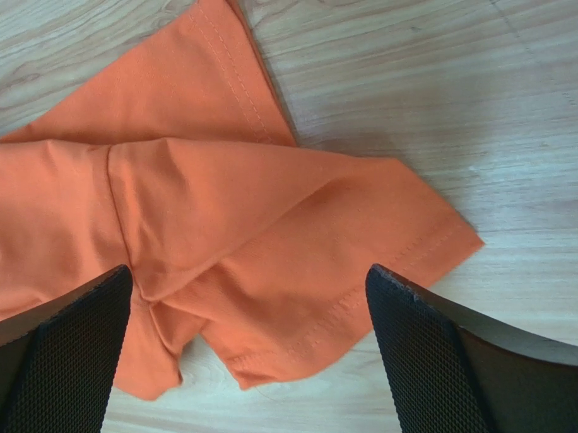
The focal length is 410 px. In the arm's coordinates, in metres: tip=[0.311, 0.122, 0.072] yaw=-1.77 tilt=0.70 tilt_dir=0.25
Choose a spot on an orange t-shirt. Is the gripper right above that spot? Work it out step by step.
Orange t-shirt: at (233, 208)
Spot straight below the gripper: (286, 238)
Gap right in the image ~ -0.023 m
Gap up in the image ~ 0.015 m
Image right, in the arm's axes = (cos(yaw), sin(yaw)) = (cos(-1.77), sin(-1.77)) = (-0.198, -0.980)
Image up, in the arm's axes = (-sin(yaw), cos(yaw)) = (0.980, -0.198)
Move = gap right * image right + gap up * image up = -0.023 * (-0.198, -0.980) + 0.015 * (0.980, -0.198) = (0.019, 0.020) m
New position = tip + move = (0.311, 0.122) + (0.019, 0.020) = (0.330, 0.142) m
Length of the move = sqrt(0.019**2 + 0.020**2) = 0.028 m
Lined up (within 0.02 m)? 0.028 >= 0.02, so no
